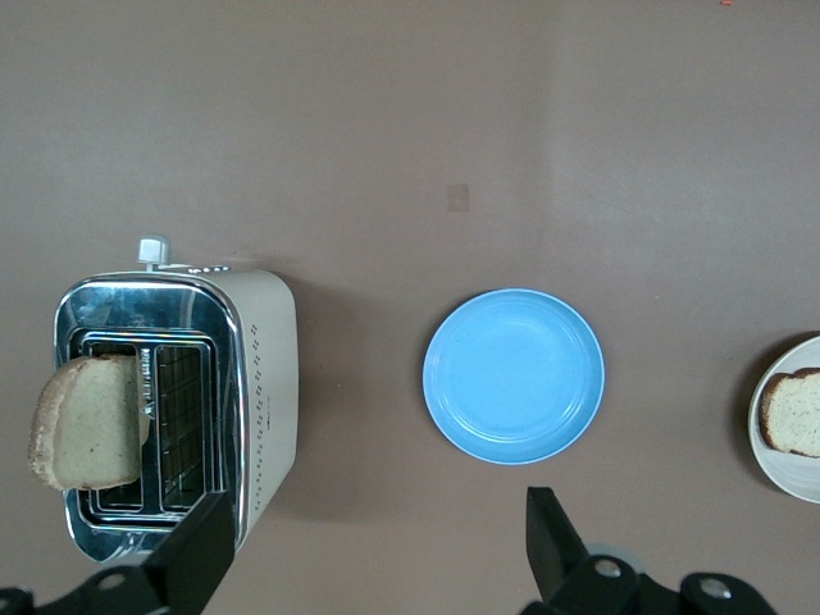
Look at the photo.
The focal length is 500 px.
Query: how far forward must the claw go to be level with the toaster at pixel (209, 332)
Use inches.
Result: 8.6 inches or so.
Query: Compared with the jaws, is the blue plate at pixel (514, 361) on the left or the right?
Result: Should be right.
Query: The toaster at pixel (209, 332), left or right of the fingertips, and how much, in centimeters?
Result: About 14.7 centimeters left.
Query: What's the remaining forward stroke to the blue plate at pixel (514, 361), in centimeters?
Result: Still 39.5 centimeters.
